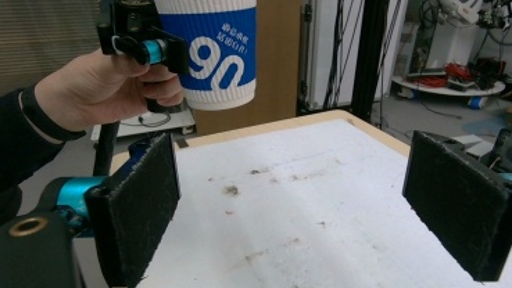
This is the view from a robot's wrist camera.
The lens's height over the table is 29 centimeters.
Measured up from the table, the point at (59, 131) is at 17 centimeters.
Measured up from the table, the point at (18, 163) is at 14 centimeters.
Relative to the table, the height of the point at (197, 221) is 0 centimeters.
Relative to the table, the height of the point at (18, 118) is 18 centimeters.
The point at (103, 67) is 23 centimeters above the table.
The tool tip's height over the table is 23 centimeters.
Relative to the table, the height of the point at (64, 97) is 20 centimeters.
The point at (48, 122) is 18 centimeters above the table.
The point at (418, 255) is 0 centimeters above the table.
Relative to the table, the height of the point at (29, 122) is 18 centimeters.
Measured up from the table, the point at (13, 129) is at 17 centimeters.
